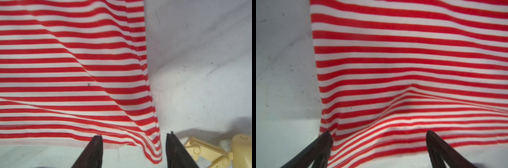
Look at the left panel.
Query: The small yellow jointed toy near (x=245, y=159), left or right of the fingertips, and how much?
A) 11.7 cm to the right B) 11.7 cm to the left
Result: A
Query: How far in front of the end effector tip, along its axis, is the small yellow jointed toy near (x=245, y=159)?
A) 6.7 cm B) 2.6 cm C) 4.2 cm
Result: B
